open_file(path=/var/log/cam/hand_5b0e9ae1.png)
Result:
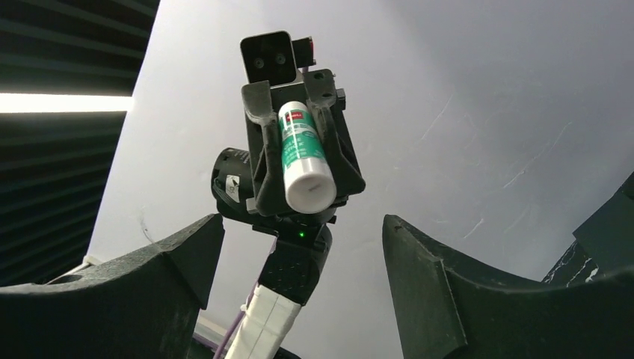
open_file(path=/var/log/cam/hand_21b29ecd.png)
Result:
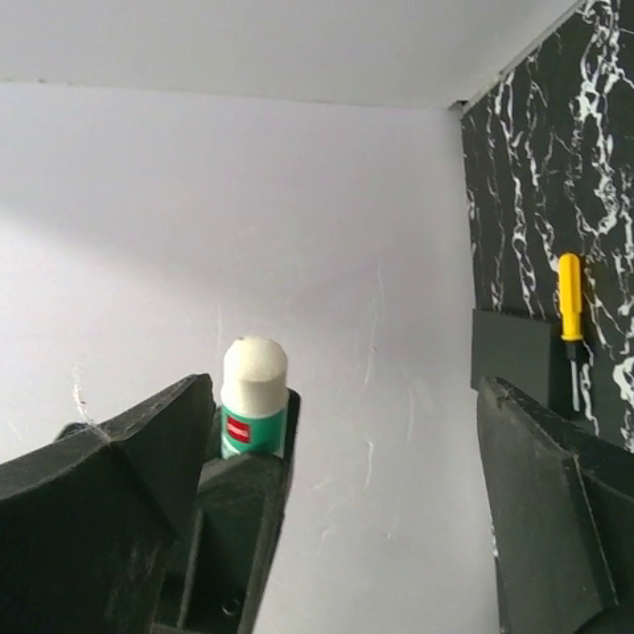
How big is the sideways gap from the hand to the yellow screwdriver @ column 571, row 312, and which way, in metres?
0.200 right
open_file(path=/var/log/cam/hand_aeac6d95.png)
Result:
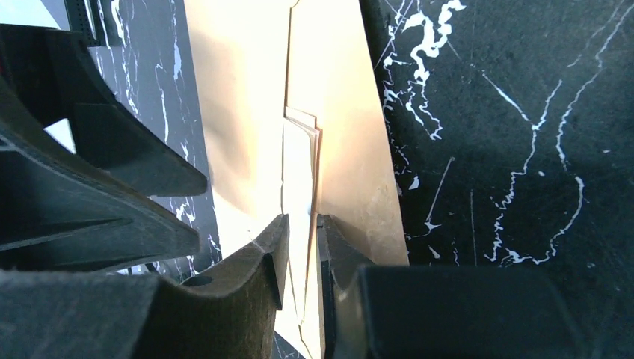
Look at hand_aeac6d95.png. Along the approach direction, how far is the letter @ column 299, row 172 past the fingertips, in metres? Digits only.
0.023
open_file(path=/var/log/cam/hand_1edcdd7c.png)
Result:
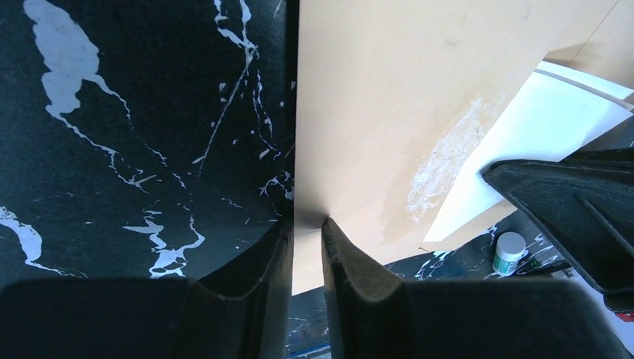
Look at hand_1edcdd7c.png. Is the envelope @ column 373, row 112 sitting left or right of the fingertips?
right
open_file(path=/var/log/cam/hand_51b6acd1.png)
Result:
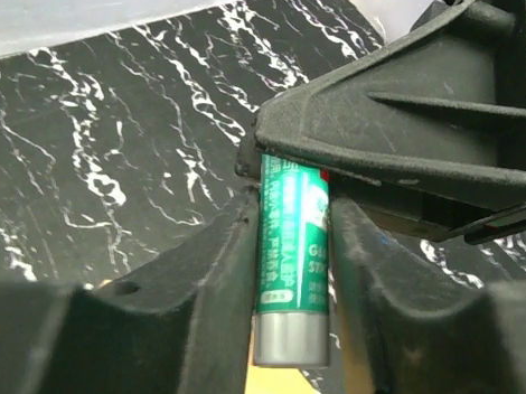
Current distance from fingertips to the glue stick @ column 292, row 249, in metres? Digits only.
0.029
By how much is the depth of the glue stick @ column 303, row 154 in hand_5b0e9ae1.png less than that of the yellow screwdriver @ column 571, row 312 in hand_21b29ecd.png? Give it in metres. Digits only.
0.406
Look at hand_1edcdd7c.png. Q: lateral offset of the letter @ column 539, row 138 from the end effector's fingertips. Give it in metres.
0.107 right
